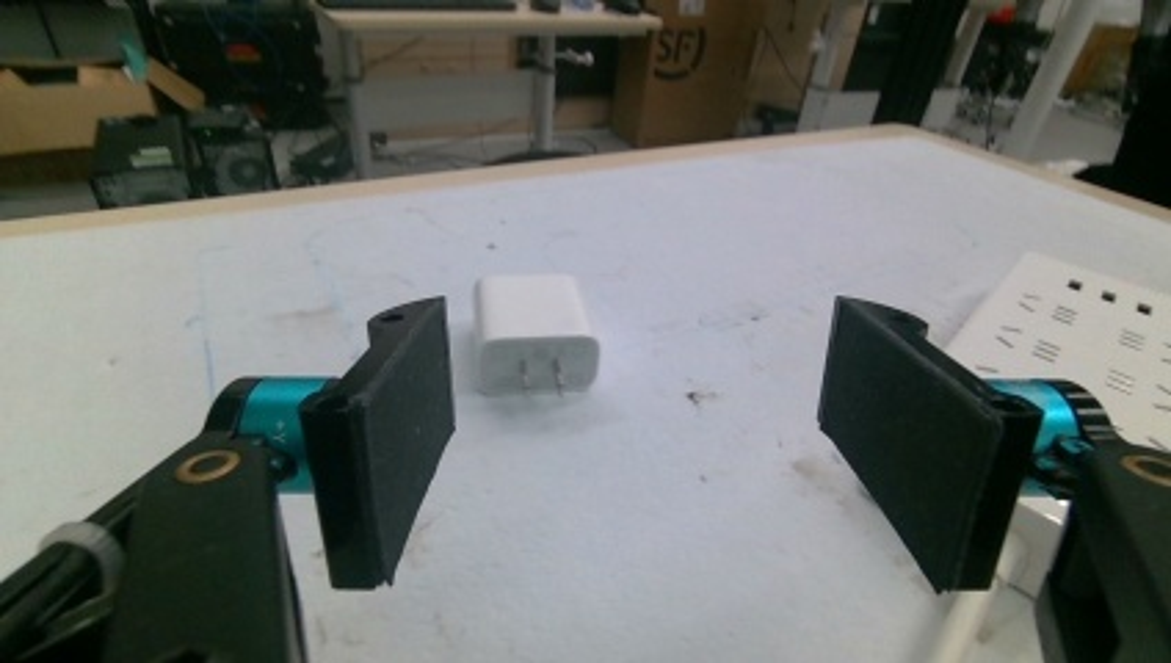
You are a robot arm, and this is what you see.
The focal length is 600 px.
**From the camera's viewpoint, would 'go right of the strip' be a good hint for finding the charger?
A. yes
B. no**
B

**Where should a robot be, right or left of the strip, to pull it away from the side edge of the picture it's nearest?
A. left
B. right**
A

